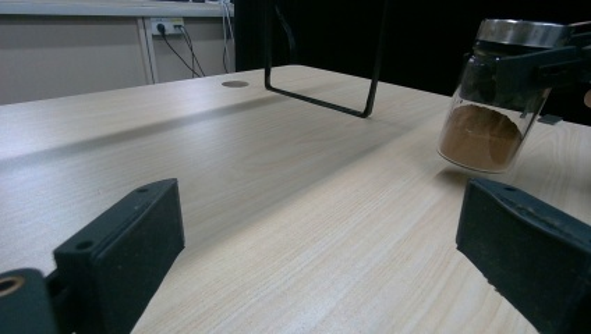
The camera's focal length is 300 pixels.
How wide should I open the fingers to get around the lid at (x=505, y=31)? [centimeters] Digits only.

1.6

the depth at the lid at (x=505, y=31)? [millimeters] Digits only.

217

